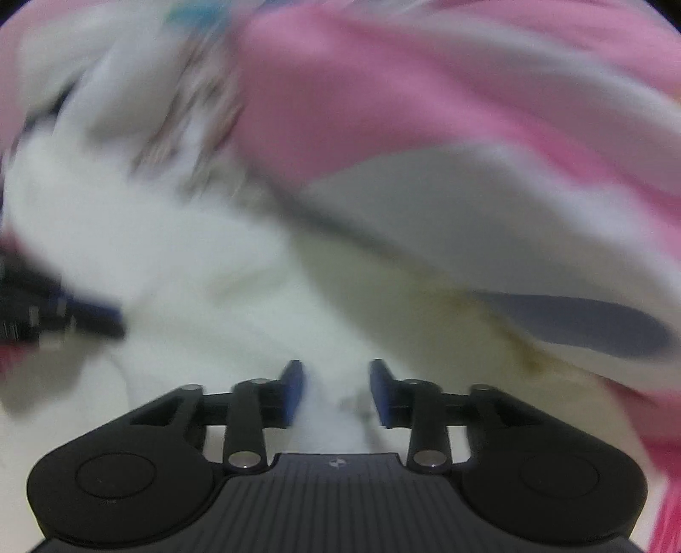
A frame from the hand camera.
point 451,386 observed depth (centimetres) ... 18
3D dist point 451,386 to point 534,383 (centimetres) ... 6
line length point 186,269 to point 105,284 (centimetres) ... 7
dist point 219,164 to point 174,157 (centimetres) ... 6
